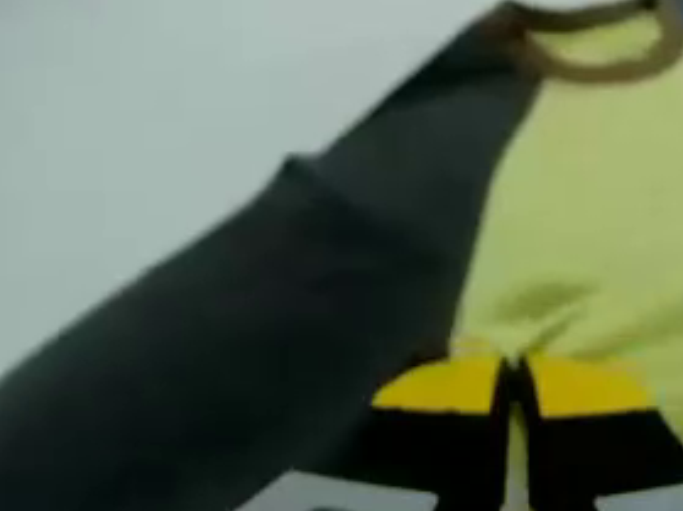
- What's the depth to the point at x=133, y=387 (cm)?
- ~17.3 centimeters.
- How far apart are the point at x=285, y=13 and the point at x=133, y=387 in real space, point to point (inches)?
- ~11.3 inches.
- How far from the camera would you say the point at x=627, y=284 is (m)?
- ~0.143 meters.
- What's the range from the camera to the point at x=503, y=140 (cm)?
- ~21.2 centimeters.
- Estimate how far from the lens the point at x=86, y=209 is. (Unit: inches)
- ~9.8 inches.
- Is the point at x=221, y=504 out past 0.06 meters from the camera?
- Yes.
